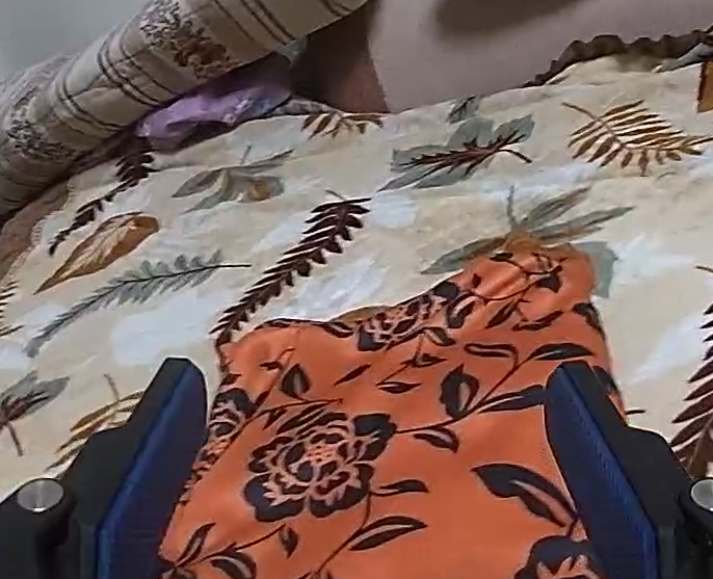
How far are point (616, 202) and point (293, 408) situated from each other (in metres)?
0.317

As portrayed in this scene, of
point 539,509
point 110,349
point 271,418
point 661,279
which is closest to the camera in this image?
point 539,509

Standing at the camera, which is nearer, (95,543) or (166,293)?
(95,543)

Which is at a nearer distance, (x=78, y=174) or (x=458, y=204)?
(x=458, y=204)

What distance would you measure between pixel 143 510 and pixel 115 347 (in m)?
0.495

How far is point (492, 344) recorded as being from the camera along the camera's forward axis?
1.121ft

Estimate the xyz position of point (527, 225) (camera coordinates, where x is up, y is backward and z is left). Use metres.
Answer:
(0.052, -0.519, -0.143)

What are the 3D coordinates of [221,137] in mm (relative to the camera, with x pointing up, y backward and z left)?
(198, -815, 179)

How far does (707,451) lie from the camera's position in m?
0.295

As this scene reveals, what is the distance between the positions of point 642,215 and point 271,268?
329 millimetres

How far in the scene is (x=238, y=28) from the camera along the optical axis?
2.243ft

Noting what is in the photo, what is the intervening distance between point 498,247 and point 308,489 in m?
0.279

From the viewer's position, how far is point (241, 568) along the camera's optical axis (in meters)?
0.273

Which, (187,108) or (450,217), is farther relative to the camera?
(187,108)

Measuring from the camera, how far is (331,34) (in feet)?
2.621

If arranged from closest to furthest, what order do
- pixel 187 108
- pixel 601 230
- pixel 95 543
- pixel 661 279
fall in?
pixel 95 543 → pixel 661 279 → pixel 601 230 → pixel 187 108

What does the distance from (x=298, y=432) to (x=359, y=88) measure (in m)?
0.565

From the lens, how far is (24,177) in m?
0.861

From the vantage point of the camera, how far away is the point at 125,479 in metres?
0.089

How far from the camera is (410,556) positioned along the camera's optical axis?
0.243 m

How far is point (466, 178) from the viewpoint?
61.0 cm

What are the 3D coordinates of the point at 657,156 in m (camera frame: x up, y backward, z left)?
(0.114, -0.523, -0.273)

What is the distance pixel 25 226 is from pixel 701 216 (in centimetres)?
85.0
